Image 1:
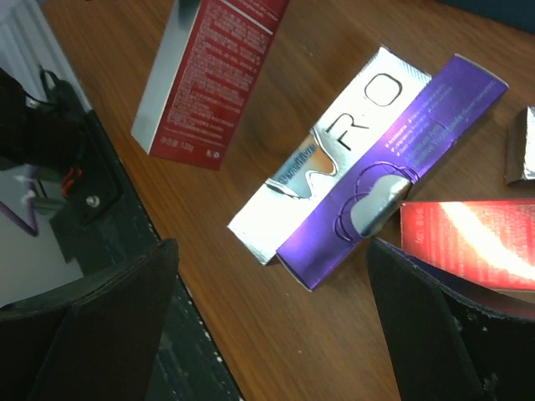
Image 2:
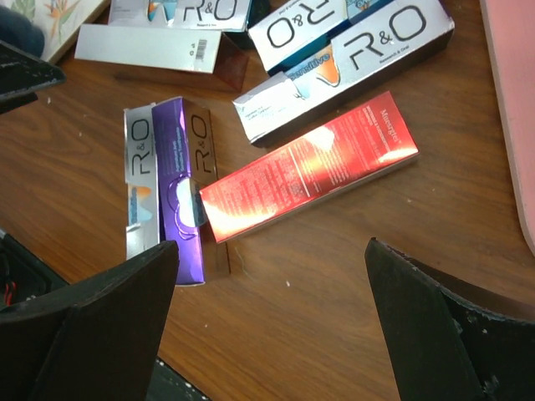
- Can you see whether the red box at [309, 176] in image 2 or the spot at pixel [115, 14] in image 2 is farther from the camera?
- The spot at pixel [115, 14] in image 2
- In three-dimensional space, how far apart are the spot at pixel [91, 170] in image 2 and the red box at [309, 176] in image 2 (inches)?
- 12.5 inches
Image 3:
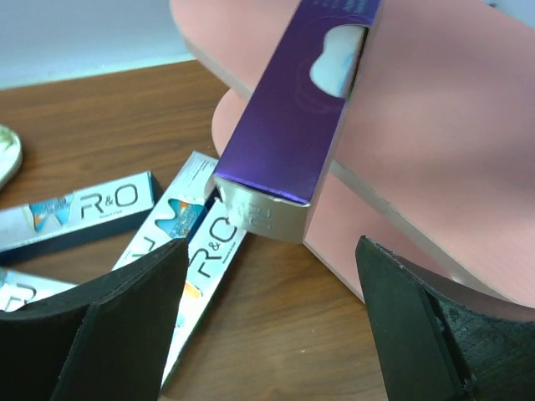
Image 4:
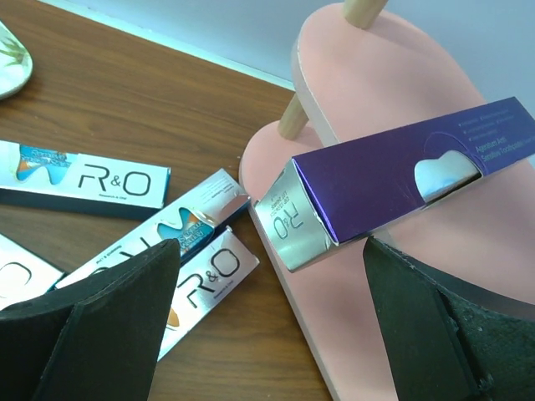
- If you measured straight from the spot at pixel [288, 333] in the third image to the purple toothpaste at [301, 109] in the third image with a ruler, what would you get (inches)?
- 9.9 inches
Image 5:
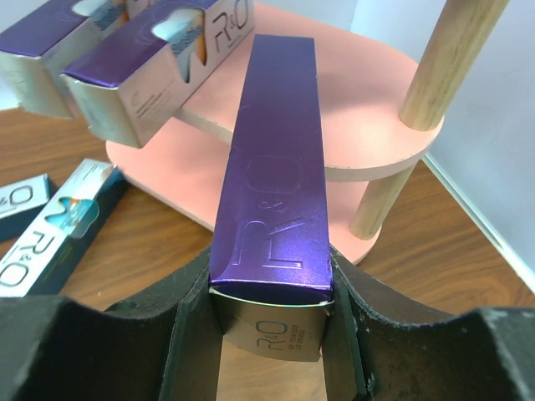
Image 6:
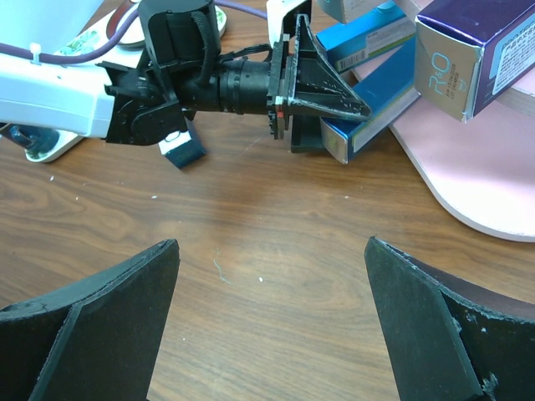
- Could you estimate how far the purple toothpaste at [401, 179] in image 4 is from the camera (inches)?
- 5.8 inches
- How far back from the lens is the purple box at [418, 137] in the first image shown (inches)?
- 8.6 inches
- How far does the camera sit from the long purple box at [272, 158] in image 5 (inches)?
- 5.4 inches
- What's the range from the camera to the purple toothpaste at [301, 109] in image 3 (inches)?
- 5.6 inches
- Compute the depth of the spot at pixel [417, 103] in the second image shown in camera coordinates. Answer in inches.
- 11.3 inches
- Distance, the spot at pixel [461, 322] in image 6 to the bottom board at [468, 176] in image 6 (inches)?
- 12.2 inches
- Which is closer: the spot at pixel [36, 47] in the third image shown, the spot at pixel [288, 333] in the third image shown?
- The spot at pixel [288, 333] in the third image shown
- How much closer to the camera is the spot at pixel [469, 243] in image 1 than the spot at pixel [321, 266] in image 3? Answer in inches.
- 5.9 inches
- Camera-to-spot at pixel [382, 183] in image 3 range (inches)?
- 7.0 inches
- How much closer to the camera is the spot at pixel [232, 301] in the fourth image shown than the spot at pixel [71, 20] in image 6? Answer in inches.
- 17.9 inches
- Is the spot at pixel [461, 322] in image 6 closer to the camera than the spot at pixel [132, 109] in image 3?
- Yes
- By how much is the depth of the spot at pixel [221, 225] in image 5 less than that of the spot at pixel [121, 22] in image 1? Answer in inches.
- 11.8 inches
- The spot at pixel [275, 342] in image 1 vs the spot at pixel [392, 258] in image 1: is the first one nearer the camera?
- No
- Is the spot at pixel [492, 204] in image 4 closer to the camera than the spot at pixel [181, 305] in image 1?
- Yes
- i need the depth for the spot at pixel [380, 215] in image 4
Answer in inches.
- 5.3 inches
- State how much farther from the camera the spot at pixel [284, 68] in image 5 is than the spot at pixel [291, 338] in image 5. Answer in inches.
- 2.5 inches
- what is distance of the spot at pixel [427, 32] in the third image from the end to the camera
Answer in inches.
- 17.5 inches
